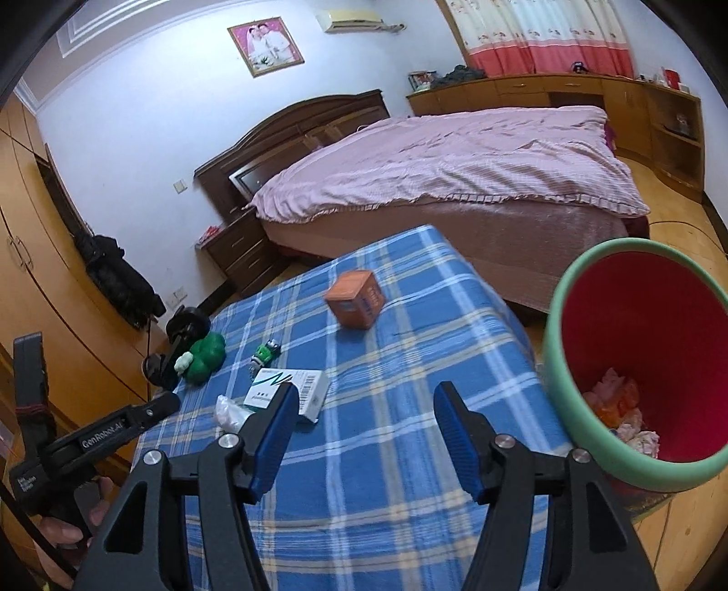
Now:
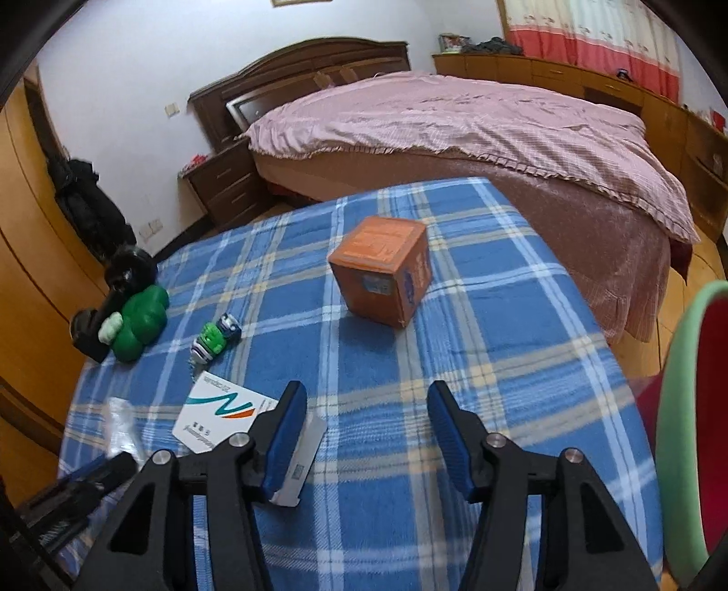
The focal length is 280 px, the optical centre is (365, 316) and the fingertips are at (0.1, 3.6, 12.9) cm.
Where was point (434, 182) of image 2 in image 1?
[394, 237]
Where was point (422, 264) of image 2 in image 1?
[374, 292]
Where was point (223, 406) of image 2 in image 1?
[275, 380]
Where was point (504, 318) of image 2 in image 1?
[425, 312]
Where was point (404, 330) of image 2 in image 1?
[369, 330]
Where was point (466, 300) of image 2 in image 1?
[403, 308]
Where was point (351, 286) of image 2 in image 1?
[337, 311]
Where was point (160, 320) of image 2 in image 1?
[222, 353]
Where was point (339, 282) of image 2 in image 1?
[331, 310]
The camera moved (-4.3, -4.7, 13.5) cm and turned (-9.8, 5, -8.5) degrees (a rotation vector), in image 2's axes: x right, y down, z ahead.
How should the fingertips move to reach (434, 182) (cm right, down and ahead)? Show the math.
Same point in image 1: (394, 237)
Lens distortion: too large to triangulate
Depth ≈ 27.5 cm
Right of the camera ≈ 7.6 cm
Down from the camera ≈ -14.6 cm
Offset = (right, down, depth) − fingertips = (7.6, -14.6, 27.5) − (0.1, 3.6, 12.9) = (7.5, -18.2, 14.6) cm
Between the fingers? no
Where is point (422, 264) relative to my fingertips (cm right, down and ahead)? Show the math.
Same point in image 1: (374, 292)
Lens distortion: small
With the camera's turn undone = (374, 292) rotated by (9.8, -5, 8.5) degrees = (357, 242)
Shift in x = 357 − 422 = -65 px
Pixels from centre = 357 − 365 = -8 px
Depth = (focal length × move right − pixels from centre × move ahead) ÷ shift = (280 × (-4.3) − (-8) × 13.5) ÷ (-65) = (-1204 − (-108)) ÷ (-65) = -1096 ÷ (-65) = 16.9 cm
Right of the camera ≈ 3.6 cm
Down from the camera ≈ -3.2 cm
Offset = (right, down, depth) − fingertips = (3.6, -3.2, 16.9) − (0.1, 3.6, 12.9) = (3.5, -6.8, 4.0) cm
Between the fingers? no
